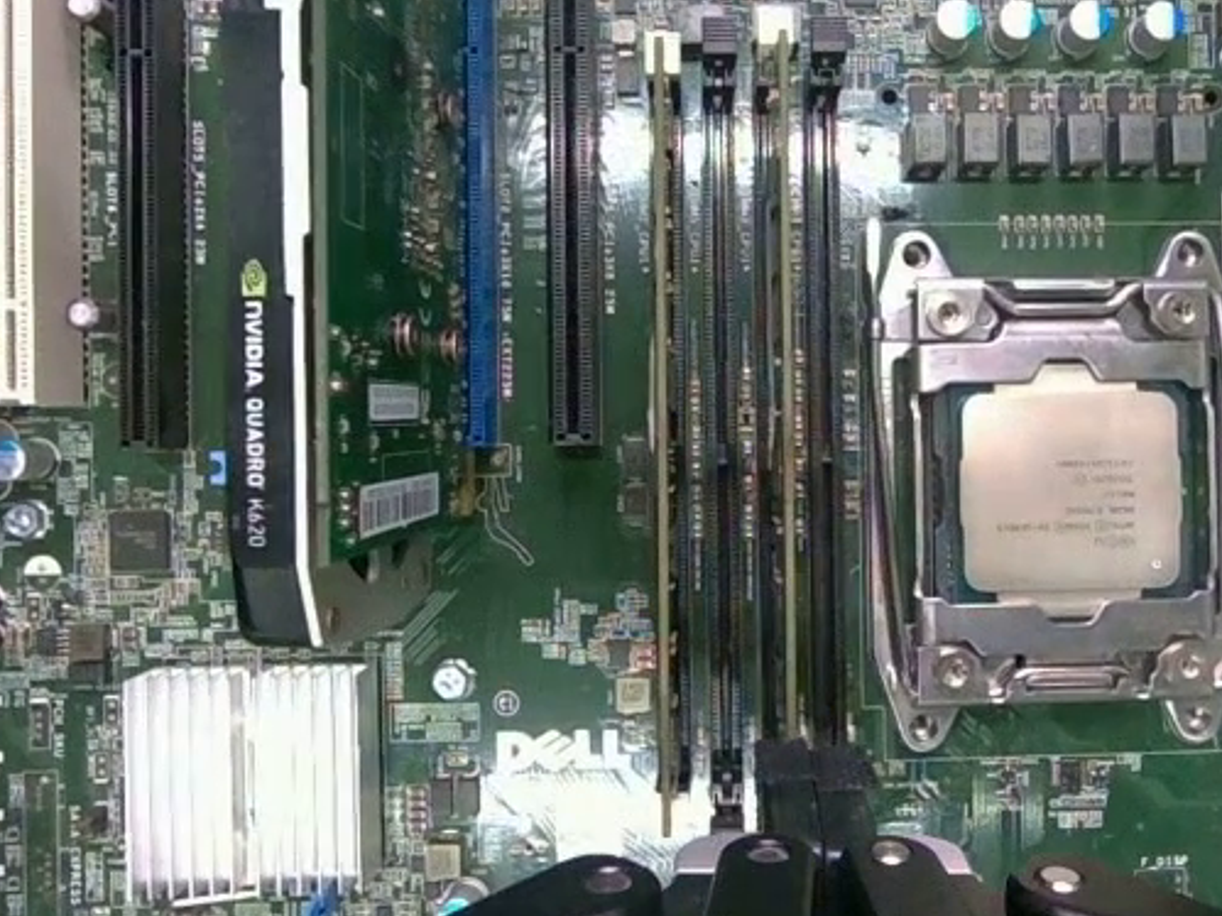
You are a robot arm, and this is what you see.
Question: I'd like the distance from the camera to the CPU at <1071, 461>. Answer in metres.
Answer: Close to 0.188 metres.

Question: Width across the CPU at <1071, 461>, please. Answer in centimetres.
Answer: Best guess: 4.4 centimetres.

